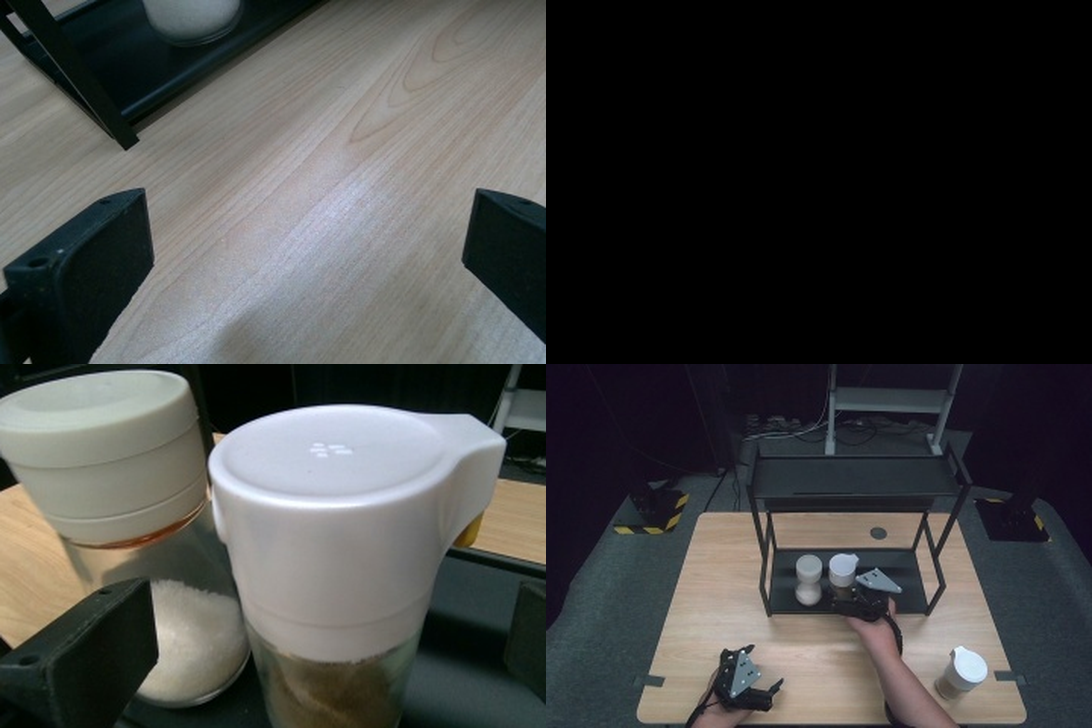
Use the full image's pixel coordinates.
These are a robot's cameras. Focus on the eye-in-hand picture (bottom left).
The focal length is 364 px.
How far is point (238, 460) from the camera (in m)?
0.085
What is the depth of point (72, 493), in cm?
9.8
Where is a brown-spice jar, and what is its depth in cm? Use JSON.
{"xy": [336, 582], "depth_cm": 7.9}
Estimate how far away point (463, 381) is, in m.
1.635
